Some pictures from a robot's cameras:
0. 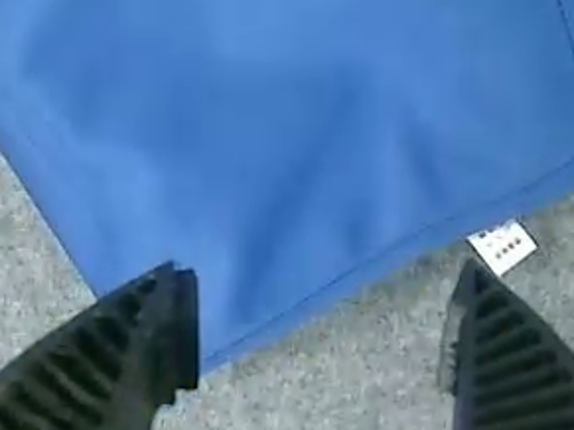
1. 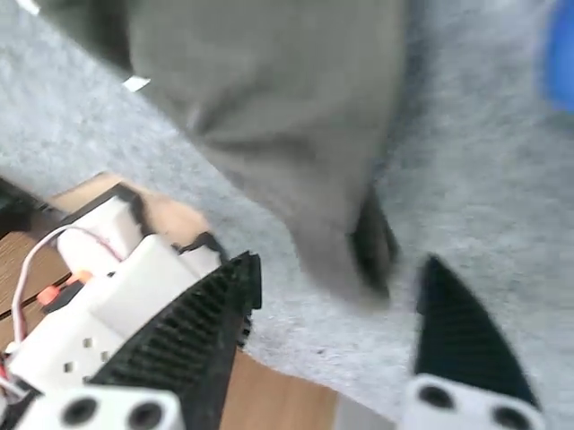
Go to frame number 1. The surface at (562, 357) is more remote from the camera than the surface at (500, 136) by 0.051 m.
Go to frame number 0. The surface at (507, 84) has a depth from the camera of 0.232 m.
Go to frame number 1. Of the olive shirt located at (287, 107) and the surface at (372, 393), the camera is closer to the olive shirt located at (287, 107).
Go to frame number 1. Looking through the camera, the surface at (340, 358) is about 0.244 m away.
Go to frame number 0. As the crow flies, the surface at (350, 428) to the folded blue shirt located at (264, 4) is 0.131 m.
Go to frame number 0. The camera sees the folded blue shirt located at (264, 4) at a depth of 0.228 m.
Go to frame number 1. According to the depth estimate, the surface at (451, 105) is 0.135 m from the camera.
